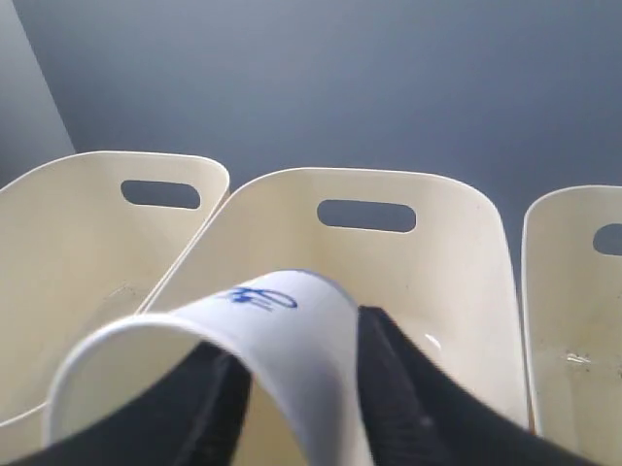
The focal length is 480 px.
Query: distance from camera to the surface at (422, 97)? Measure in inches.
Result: It's 24.1 inches away.
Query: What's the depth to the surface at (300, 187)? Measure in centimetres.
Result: Around 35.7 centimetres.
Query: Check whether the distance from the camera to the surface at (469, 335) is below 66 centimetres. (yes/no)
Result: yes
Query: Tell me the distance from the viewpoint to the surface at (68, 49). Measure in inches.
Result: 31.3 inches or so.
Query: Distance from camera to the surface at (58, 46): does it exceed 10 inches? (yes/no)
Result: yes
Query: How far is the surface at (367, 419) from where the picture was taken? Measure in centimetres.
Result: Approximately 11.3 centimetres.
